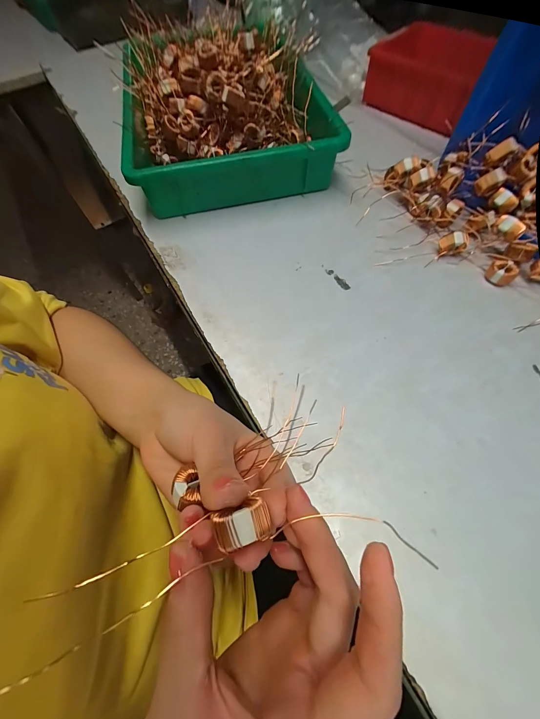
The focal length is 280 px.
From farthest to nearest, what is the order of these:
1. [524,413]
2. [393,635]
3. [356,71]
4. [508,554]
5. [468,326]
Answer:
[356,71] → [468,326] → [524,413] → [508,554] → [393,635]

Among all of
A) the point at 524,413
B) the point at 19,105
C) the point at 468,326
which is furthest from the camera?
the point at 19,105

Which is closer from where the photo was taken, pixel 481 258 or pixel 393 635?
pixel 393 635

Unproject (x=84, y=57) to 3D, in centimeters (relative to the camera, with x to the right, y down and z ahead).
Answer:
(-40.0, -65.1, 60.0)

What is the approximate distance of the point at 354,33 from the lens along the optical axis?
1.483 ft

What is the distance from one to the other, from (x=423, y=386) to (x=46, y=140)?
45.47 inches

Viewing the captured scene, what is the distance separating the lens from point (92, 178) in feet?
2.625

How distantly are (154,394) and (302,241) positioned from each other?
22.8cm

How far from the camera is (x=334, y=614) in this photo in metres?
0.117

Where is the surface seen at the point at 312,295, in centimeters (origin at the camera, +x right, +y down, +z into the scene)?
(4.3, -6.4, 28.0)

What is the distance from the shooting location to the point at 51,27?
0.666 m

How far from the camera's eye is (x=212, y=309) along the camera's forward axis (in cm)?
28.3

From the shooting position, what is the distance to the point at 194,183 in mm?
294

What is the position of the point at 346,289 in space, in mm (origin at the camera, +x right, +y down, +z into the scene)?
(79, -71, 285)

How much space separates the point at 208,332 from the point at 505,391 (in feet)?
0.859

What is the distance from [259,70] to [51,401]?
411mm

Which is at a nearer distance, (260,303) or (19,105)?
(260,303)

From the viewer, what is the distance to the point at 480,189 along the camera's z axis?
0.283 metres

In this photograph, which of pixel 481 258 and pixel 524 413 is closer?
pixel 524 413

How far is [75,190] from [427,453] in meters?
1.145

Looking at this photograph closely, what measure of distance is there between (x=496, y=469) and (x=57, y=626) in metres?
0.287

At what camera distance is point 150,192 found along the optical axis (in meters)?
0.300

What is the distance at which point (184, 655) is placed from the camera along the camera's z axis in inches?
4.20
